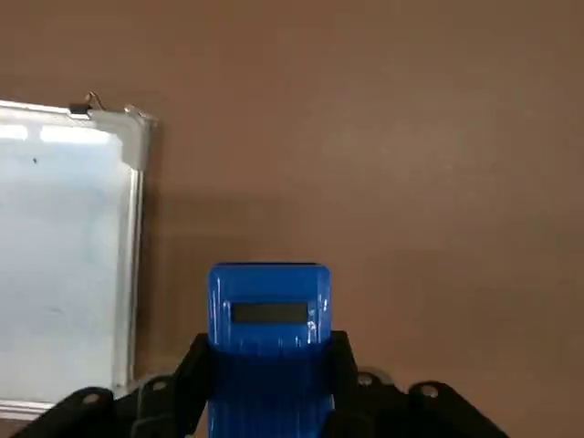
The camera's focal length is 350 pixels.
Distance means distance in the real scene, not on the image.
distance from the spot at (x=297, y=69) to the spot at (x=302, y=191) is roughly 11cm
The z-distance from the camera to the spot at (x=248, y=392) is 13cm.
The distance from the camera to the spot at (x=26, y=265) comes out to 32cm.
The direct distance between the spot at (x=356, y=92) and the spot at (x=248, y=392) works out to 27cm.
The depth at the spot at (x=390, y=328) is 34cm.
The image puts the spot at (x=356, y=92) at a depth of 32cm.
distance from the spot at (x=26, y=265) to the spot at (x=390, y=328) is roughly 35cm
